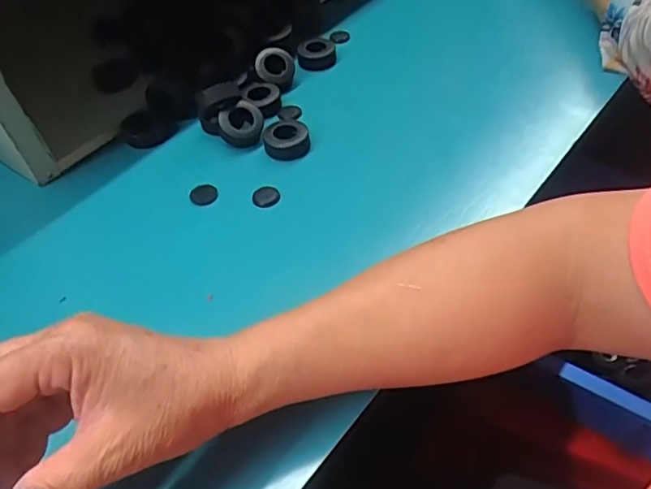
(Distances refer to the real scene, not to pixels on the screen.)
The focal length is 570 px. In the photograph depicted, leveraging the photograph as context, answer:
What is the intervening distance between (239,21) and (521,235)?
1.408ft

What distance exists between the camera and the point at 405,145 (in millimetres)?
679

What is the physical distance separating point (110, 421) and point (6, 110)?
0.31 meters

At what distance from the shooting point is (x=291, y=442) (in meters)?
0.31

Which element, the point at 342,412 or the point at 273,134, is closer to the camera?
the point at 342,412

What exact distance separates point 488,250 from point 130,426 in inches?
7.41

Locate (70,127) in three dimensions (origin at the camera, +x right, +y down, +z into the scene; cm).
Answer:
(-23.5, -10.8, 52.1)

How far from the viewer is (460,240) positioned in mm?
300

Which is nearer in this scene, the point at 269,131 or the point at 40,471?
the point at 40,471

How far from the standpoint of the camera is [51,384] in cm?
23.7

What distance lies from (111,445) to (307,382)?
0.299 ft

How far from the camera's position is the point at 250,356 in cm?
27.0

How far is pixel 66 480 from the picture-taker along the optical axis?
23.0cm

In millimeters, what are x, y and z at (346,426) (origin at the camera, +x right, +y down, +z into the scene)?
(11, 99, 310)

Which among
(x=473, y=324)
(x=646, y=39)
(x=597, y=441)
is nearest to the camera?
(x=473, y=324)

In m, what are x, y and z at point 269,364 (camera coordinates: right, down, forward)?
(-0.026, 0.056, 0.267)

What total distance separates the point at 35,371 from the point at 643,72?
50.0 cm

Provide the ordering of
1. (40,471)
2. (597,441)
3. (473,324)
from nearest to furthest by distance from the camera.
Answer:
1. (40,471)
2. (473,324)
3. (597,441)

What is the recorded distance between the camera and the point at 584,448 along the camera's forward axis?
548 mm

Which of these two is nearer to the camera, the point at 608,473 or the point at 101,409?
the point at 101,409

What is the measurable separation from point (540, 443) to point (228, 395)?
416 millimetres

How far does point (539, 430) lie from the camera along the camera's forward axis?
55.7 cm

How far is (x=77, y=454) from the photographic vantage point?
0.23 meters
